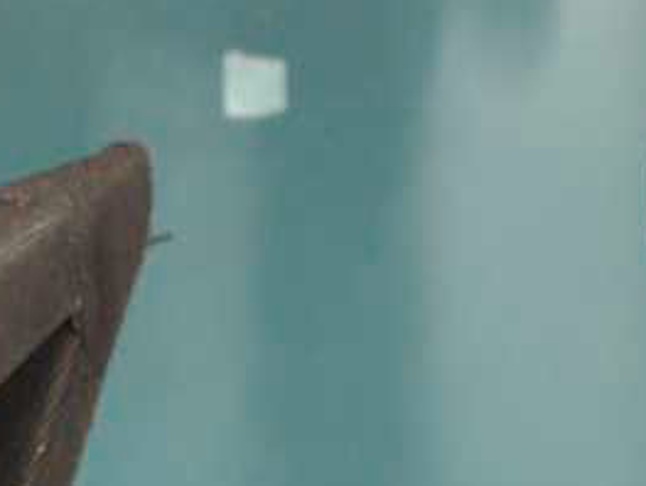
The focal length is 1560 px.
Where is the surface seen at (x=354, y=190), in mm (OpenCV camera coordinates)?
(6, -10, 285)

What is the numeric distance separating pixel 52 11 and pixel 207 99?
34mm

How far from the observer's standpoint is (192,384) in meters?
0.273

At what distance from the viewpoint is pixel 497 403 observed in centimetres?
27.2

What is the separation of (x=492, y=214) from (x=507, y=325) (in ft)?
0.068

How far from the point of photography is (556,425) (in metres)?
0.271

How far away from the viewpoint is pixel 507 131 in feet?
0.947

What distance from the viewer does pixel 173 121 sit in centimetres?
28.9

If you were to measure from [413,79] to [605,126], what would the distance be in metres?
0.037

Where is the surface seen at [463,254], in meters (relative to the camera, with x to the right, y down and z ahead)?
(0.025, 0.002, 0.281)

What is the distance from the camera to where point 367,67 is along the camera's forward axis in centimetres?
29.2

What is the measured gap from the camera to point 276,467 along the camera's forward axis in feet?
0.881

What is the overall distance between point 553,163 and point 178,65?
0.072 m

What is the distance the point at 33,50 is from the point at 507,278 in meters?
0.097

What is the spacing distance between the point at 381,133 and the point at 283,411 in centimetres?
5.4

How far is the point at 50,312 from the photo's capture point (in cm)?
12.4

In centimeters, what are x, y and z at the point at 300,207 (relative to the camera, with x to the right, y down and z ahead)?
(-0.4, -0.6, 28.4)

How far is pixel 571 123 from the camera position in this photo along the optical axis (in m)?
0.289
